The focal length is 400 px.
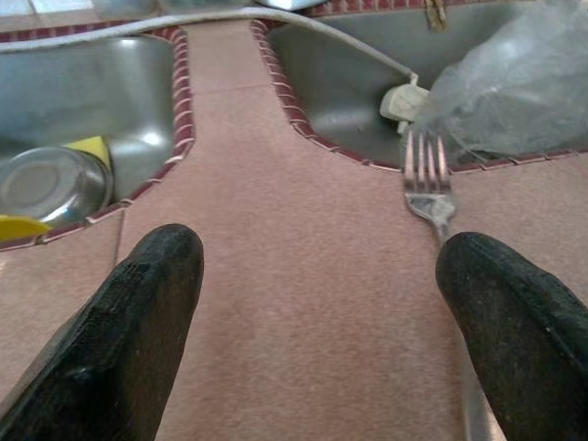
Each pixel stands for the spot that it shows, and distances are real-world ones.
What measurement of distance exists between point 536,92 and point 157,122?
1.381 feet

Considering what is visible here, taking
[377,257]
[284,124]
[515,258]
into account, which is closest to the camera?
[515,258]

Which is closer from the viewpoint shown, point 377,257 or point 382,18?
point 377,257

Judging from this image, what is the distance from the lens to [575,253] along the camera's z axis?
0.528 feet

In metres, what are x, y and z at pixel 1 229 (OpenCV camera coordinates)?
(-0.207, 0.006, 0.276)

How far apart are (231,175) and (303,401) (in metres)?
0.123

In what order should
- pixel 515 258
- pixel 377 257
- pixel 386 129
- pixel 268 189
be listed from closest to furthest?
1. pixel 515 258
2. pixel 377 257
3. pixel 268 189
4. pixel 386 129

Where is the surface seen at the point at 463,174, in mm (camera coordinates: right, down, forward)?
(88, -24, 203)

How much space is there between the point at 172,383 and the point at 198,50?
1.073 feet

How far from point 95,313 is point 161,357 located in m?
0.017

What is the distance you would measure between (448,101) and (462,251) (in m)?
0.399

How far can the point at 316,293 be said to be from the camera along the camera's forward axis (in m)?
0.150

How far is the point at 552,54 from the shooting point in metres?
0.422

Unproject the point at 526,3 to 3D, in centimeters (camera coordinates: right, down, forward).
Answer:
(28.3, -26.4, 47.5)

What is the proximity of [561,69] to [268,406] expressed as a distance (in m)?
0.476

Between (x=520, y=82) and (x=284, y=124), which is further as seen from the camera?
(x=520, y=82)

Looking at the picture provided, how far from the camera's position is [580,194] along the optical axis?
0.188 m

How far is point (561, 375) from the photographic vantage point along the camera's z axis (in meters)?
0.060

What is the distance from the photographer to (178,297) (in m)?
0.085

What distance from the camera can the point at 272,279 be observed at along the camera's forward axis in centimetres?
15.6

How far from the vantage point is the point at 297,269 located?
16.0cm

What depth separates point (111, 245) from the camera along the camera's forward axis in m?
0.173

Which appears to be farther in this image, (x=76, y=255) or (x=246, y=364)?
(x=76, y=255)
